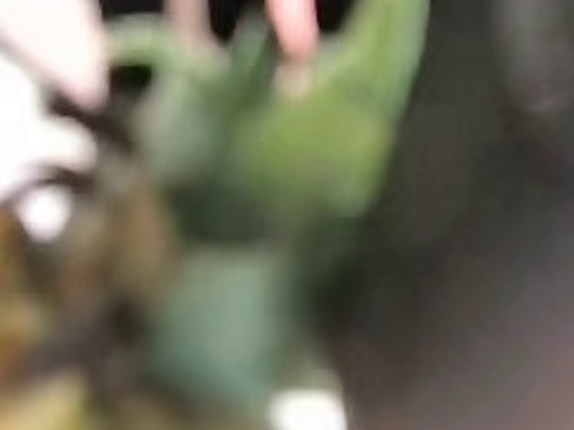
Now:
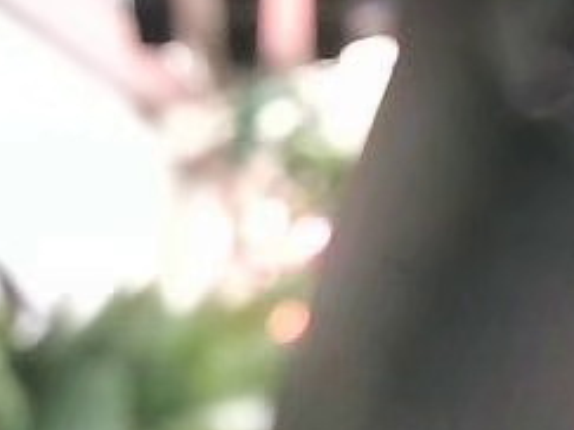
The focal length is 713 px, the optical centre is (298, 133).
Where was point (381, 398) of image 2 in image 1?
on the gripper
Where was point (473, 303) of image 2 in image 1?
on the gripper
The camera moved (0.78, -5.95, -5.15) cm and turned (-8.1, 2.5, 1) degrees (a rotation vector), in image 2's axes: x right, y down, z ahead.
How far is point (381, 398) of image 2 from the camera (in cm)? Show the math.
Same point in image 1: it moves with the camera, so can't triangulate
Depth by eye ≈ 6.2 cm
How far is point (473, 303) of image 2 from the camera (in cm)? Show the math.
Same point in image 1: it moves with the camera, so can't triangulate
Depth by eye ≈ 5.3 cm
